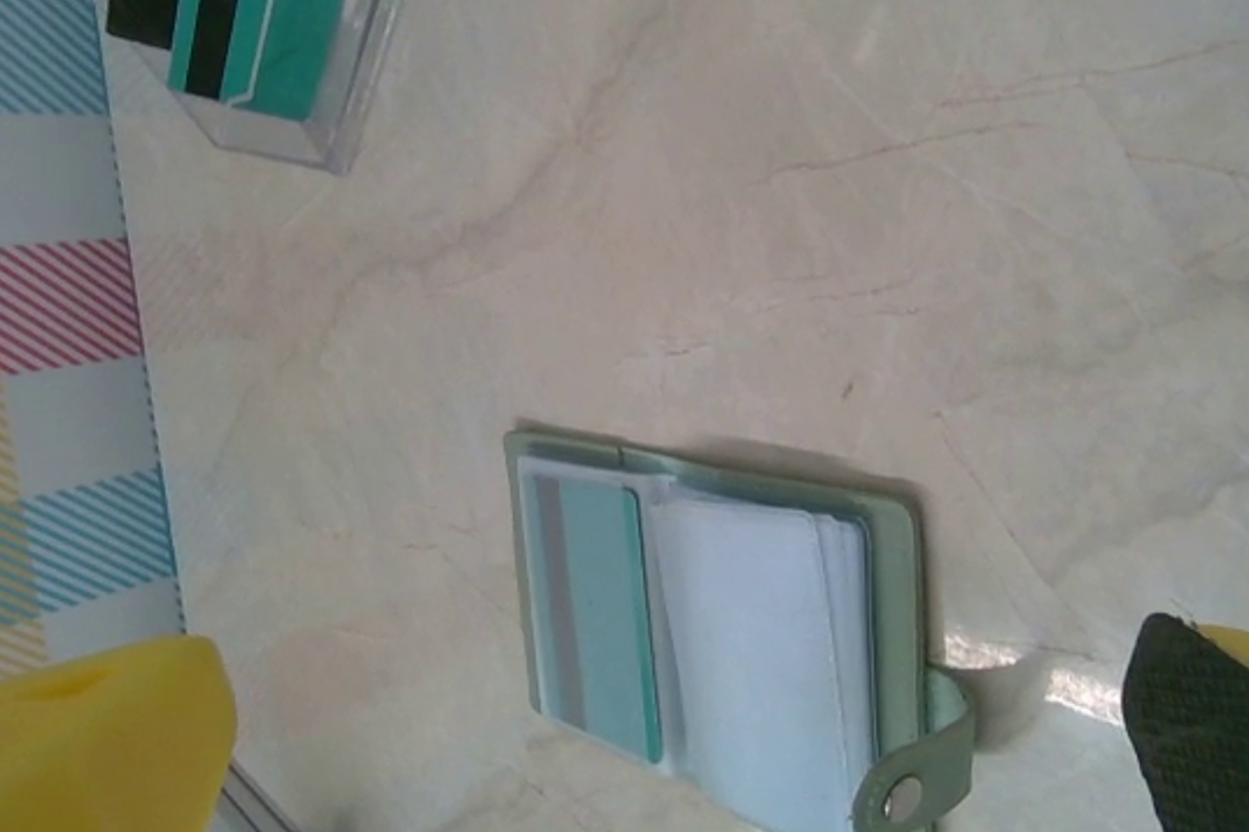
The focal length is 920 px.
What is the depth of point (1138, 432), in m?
0.17
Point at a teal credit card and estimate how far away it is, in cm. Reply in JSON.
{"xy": [583, 541], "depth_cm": 28.7}
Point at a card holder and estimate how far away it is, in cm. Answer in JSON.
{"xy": [723, 621], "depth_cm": 24.3}
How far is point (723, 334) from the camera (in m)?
0.25
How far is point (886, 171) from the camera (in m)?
0.20
